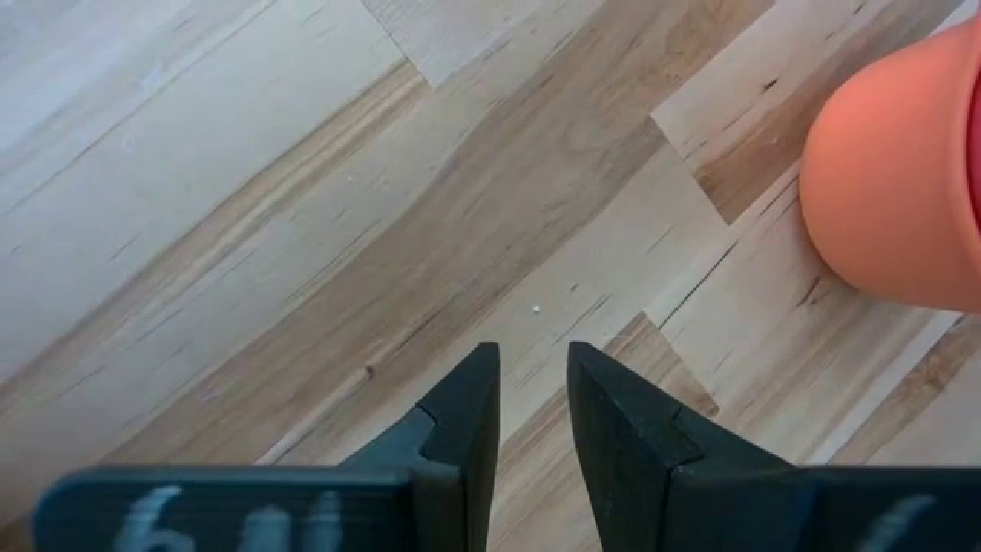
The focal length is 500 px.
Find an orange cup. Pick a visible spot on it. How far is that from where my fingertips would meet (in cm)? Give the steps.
Where the fingertips would meet: pixel (540, 367), depth: about 11.0 cm
Orange cup: pixel (886, 200), depth: about 12.4 cm
Ahead = object depth - fingertip depth = 12.4 - 11.0 = 1.4 cm
Right of the fingertips: about 8.9 cm
Down from the fingertips: about -3.9 cm
Straight-line distance = sqrt(ahead^2 + right^2 + down^2) = sqrt(1.4^2 + 8.9^2 + (-3.9)^2) = 9.8 cm
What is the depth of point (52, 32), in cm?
11.6
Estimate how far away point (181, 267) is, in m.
0.123
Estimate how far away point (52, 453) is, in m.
0.119
